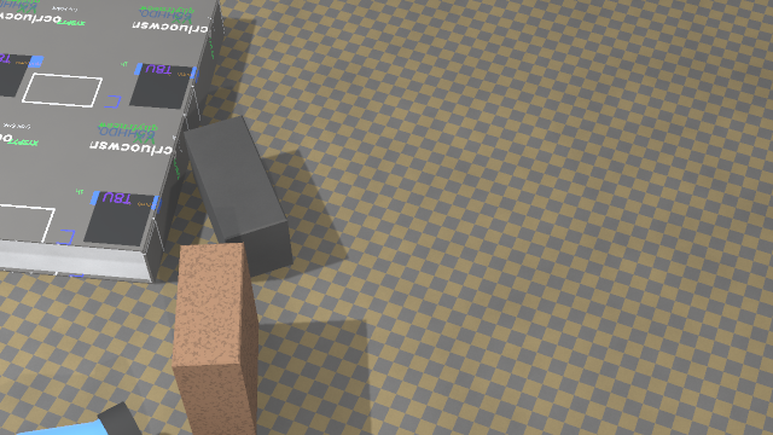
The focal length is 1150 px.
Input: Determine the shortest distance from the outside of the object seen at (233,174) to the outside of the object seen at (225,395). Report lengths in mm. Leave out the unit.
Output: 26
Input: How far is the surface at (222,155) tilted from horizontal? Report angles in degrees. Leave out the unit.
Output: 0
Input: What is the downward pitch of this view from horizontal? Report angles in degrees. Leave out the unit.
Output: 52
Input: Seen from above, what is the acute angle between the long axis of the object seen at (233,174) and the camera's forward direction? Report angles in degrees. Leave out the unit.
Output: 21
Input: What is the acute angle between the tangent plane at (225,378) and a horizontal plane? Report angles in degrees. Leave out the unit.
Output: 90
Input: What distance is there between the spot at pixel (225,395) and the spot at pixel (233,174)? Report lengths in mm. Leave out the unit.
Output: 133
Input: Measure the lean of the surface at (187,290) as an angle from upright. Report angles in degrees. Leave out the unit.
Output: 90
